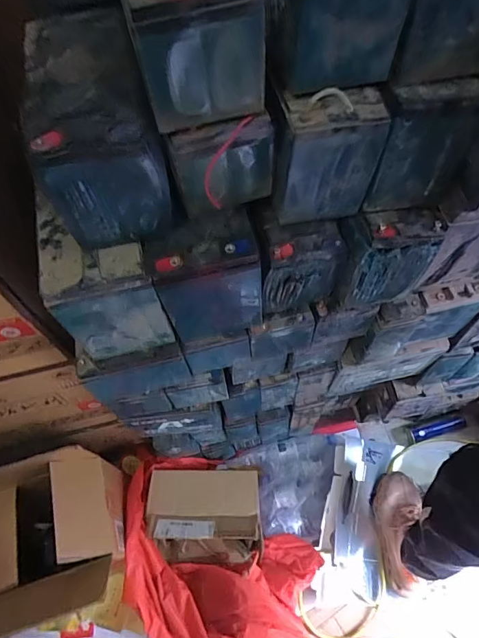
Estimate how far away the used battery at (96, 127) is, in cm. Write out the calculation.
Edge pixels: (67, 13), (114, 244)
Physical span ≈ 23.8 cm
Apparent span = √((114 − 67)² + (244 − 13)²) = 236 px
Focal length ≈ 420 px
Depth = focal length × physical span ÷ apparent span = 420 × 23.8 ÷ 236 = 42.4 cm
